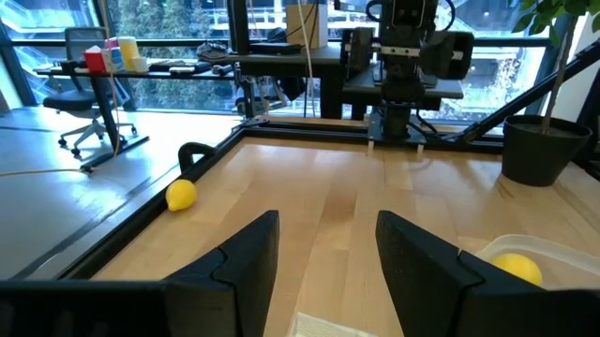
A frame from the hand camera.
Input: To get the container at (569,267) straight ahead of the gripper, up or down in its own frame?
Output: Down.
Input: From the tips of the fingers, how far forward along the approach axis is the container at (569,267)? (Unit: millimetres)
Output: Approx. 166 millimetres.
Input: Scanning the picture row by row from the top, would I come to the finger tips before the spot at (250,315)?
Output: Yes.
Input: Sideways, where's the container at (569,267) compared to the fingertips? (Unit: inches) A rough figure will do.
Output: Right 11 inches.
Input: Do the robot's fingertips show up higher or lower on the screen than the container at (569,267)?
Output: Higher.
